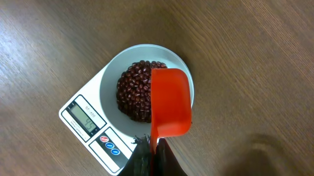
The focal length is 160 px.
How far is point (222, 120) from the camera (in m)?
0.282
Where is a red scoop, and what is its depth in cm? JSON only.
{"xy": [168, 105], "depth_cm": 9.6}
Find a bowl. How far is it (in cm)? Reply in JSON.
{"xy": [109, 77], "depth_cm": 21.5}
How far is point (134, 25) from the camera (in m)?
0.284
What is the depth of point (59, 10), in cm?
28.7
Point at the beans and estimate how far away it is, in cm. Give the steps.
Location: (132, 95)
Edge pixels: (129, 117), (146, 60)
Size in the image = sqrt((146 - 129)**2 + (117 - 60)**2) = 59 px
Actual size ~ 8.8 cm
Depth = focal length * actual size / size in the image = 160 * 8.8 / 59 = 23.9 cm
